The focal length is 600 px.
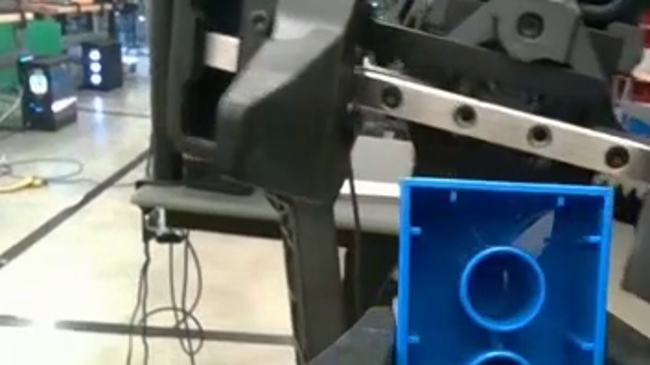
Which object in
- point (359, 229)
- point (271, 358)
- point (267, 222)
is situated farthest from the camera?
point (271, 358)

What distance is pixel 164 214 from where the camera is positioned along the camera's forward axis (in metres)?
1.04

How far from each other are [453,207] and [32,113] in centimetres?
515.9

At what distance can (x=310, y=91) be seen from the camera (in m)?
0.13

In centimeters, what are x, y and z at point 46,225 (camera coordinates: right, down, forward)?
(-139.7, 23.4, 332.8)

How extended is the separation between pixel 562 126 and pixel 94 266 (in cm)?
301.4

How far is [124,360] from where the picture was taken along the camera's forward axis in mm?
2230

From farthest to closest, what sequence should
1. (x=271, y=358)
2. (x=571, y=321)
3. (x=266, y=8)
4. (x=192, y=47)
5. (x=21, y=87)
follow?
(x=21, y=87) → (x=271, y=358) → (x=192, y=47) → (x=266, y=8) → (x=571, y=321)

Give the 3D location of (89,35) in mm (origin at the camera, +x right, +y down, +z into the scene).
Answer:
(-1885, -1179, 5413)

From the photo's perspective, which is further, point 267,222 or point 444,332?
point 267,222

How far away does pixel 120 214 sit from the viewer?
3.53 metres

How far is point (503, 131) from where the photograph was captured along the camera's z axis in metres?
0.15

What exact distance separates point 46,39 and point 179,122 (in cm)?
535.5

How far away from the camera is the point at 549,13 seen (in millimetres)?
151

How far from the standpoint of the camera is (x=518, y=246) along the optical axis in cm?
8.7

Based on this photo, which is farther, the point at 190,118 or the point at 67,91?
the point at 67,91

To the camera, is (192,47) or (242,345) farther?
(242,345)

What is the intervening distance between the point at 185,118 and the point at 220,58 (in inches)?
0.82

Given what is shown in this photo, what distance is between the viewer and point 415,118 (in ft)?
0.51

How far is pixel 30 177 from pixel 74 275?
4.614ft

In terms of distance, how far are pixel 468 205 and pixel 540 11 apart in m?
0.09

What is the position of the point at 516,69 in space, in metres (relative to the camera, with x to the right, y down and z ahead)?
(0.050, -0.030, 0.153)

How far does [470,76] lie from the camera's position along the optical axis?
157 mm
